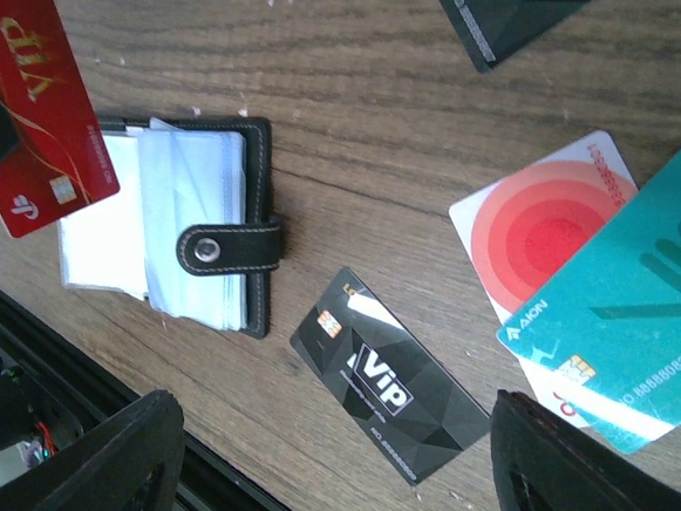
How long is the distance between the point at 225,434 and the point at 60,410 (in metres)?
0.197

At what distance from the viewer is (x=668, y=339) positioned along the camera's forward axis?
134 millimetres

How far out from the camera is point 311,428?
0.226 m

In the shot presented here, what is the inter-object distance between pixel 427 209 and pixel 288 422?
0.441 ft

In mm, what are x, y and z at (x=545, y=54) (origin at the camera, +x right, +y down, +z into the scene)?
(62, -61, 138)

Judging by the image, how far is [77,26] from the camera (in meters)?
0.271

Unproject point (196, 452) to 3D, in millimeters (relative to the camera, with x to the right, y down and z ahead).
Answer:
(-93, 128, 292)

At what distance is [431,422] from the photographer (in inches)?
7.31

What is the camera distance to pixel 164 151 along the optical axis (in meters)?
0.223

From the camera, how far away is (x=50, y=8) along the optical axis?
0.178 meters

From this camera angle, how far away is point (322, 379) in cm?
21.4

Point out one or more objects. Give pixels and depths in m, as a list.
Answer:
- teal card (626,325): 0.139 m
- red circle (544,224): 0.148 m
- black VIP card (385,388): 0.195 m
- card holder (156,224): 0.238 m

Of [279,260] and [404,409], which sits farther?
[279,260]

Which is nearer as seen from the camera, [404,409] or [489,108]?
[489,108]

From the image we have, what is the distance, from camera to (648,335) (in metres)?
0.137

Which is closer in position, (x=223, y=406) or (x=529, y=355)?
(x=529, y=355)

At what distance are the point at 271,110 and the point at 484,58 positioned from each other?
94mm

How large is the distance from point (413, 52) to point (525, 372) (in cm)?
11.9
